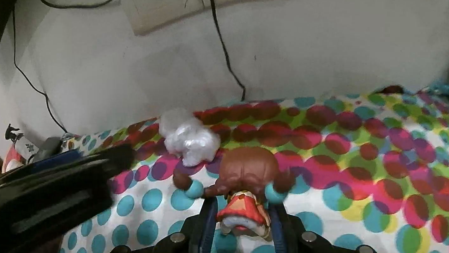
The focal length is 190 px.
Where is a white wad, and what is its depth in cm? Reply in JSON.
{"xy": [189, 138], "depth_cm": 16.5}
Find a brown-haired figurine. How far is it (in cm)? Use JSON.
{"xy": [248, 175], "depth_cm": 10.5}
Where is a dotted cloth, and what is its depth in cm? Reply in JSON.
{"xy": [385, 175], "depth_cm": 12.4}
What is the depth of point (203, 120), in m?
0.219
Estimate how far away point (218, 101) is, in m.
0.229
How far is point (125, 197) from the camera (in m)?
0.171
